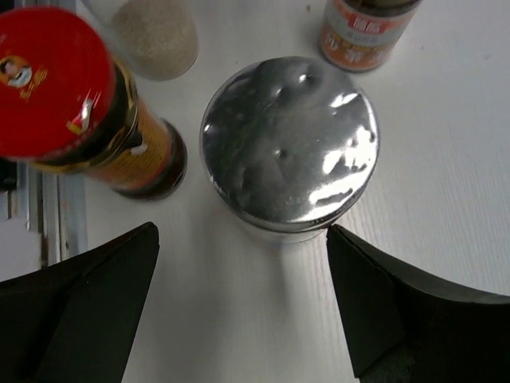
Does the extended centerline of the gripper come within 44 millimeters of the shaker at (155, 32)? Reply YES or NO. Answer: NO
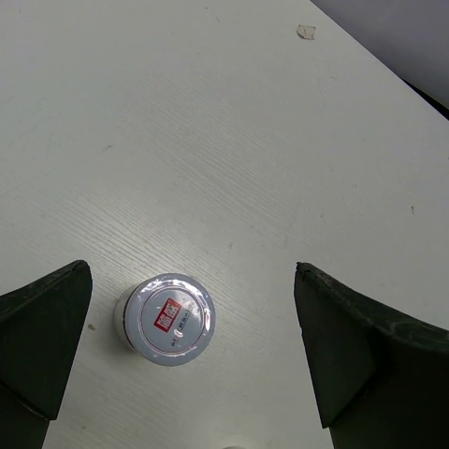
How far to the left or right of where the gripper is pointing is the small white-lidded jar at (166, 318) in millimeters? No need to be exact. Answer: left: 20 millimeters
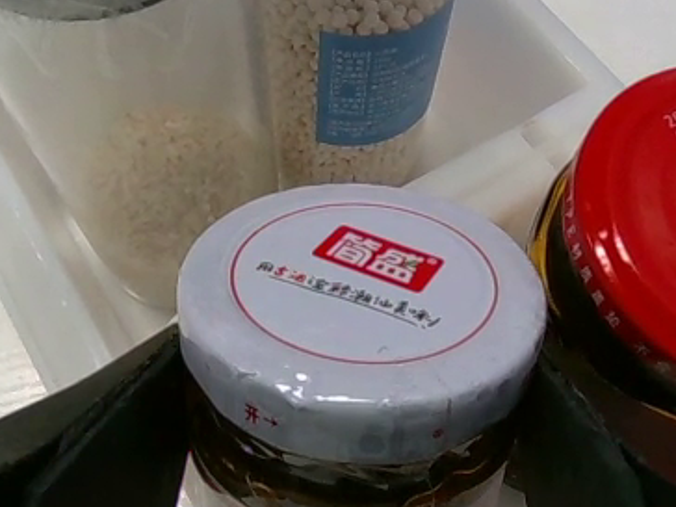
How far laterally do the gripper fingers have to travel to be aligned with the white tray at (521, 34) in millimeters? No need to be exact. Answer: right: 63 millimeters
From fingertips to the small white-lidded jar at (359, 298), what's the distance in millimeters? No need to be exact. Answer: 35 millimeters
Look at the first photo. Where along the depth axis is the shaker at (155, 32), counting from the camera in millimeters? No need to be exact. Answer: 218 millimeters
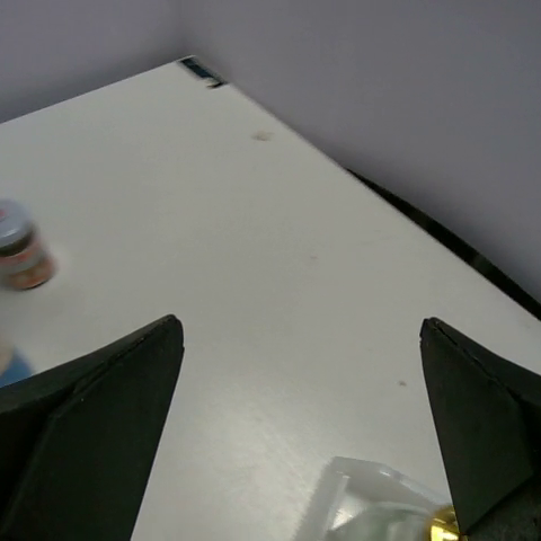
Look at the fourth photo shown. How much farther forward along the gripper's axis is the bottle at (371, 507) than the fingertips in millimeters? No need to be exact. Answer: 18 millimeters
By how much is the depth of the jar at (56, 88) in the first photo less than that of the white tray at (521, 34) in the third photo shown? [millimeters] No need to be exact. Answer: 200 millimeters
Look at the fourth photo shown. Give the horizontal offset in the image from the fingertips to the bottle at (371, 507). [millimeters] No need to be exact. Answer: right: 58 millimeters
